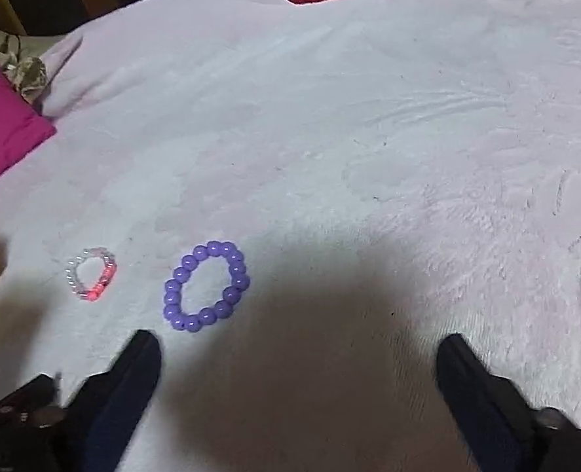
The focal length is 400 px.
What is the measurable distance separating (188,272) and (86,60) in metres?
0.552

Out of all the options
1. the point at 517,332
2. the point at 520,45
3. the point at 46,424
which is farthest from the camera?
the point at 520,45

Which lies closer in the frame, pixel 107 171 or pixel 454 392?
pixel 454 392

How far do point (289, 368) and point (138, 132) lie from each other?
1.032 feet

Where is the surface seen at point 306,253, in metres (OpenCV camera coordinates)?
(0.008, 0.009, 0.215)

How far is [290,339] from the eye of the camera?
0.609 feet

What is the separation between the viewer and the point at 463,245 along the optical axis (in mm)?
187

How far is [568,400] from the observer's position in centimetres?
12.4

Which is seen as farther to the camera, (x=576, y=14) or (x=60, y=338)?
(x=576, y=14)

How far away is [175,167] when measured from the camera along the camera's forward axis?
317 millimetres

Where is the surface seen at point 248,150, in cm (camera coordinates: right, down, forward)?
(-3.1, -6.4, 29.5)

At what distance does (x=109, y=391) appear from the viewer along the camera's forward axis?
8.5cm

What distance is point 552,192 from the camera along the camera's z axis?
18.9cm

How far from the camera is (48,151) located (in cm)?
46.7

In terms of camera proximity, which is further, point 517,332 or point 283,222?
point 283,222

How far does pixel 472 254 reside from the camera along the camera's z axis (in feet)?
0.599

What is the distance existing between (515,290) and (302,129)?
0.191 meters

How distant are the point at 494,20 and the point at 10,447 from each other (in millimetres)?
485

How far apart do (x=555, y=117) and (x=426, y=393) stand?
20.8 centimetres

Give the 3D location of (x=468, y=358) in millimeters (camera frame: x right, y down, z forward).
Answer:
(46, 32, 93)

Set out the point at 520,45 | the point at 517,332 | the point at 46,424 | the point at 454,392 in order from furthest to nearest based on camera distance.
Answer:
1. the point at 520,45
2. the point at 517,332
3. the point at 454,392
4. the point at 46,424

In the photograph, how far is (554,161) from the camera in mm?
202

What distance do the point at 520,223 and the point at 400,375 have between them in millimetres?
101
